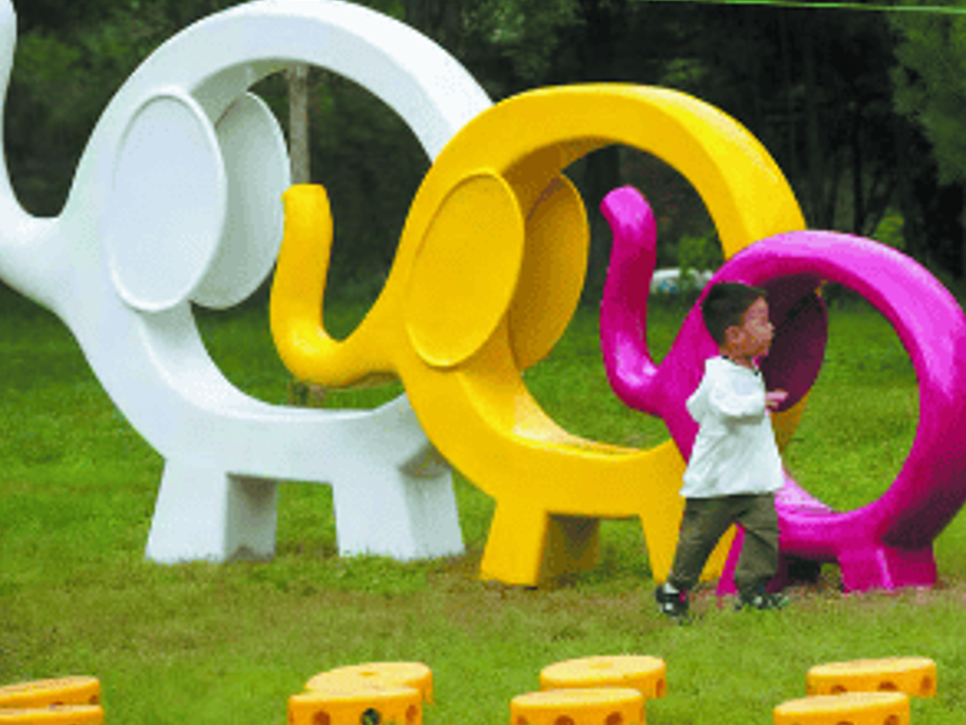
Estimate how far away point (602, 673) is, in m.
13.309
